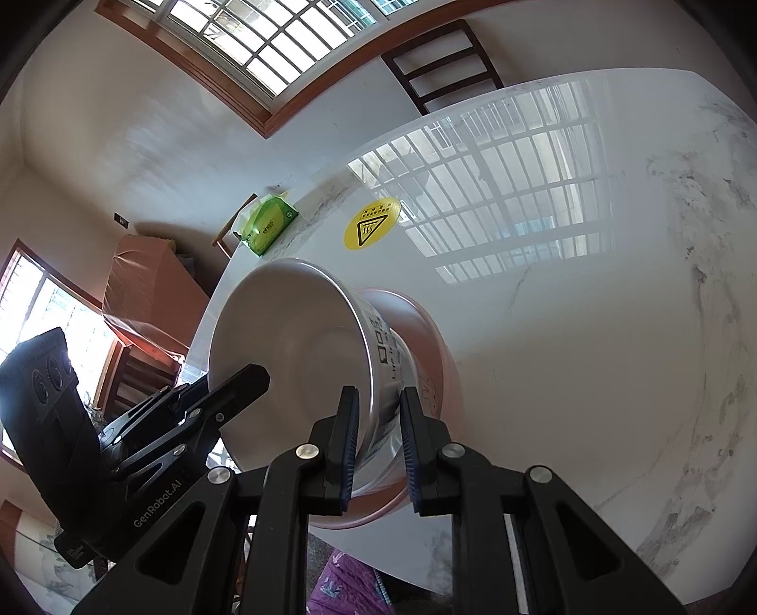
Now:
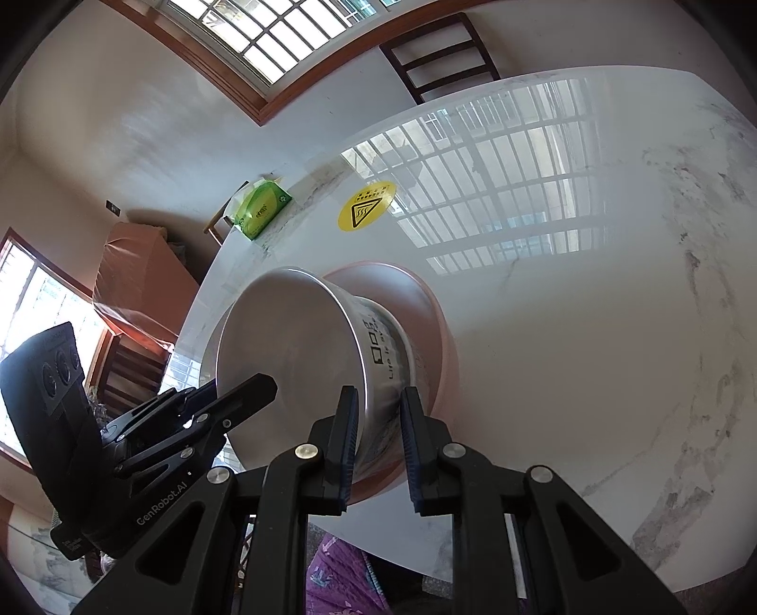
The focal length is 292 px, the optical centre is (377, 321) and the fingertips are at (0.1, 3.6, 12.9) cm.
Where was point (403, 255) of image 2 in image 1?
[410, 268]
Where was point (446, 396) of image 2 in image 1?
[448, 412]
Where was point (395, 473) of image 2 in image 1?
[402, 493]
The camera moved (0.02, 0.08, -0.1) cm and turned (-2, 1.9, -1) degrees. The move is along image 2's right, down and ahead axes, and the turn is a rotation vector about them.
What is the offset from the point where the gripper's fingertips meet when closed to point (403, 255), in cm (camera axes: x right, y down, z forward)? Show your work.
In image 1: (410, 268)
Lens distortion: small
Corrected for the turn = (410, 268) rotated by (2, -1.9, 1) degrees = (401, 258)
Parallax in y = 258 − 255 = 3 px, too small to triangulate
Depth ≈ 29.0 cm
Right of the camera = (x − centre x) × depth ÷ focal length = (403 − 377) × 29.0 ÷ 292 = 2.6 cm
Down from the camera = (y − centre y) × depth ÷ focal length = (255 − 321) × 29.0 ÷ 292 = -6.6 cm
From the fingertips = (right, down, depth) − fingertips = (2.6, -6.6, 29.0) − (0.1, 3.6, 12.9) = (2.5, -10.2, 16.1) cm
Between the fingers? no
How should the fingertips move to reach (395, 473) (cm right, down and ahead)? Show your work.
In image 1: (402, 493)
Lens distortion: too large to triangulate
Depth ≈ 11.8 cm
Right of the camera ≈ 0.8 cm
Down from the camera ≈ 6.8 cm
From the fingertips = (right, down, depth) − fingertips = (0.8, 6.8, 11.8) − (0.1, 3.6, 12.9) = (0.7, 3.2, -1.1) cm
Between the fingers? no
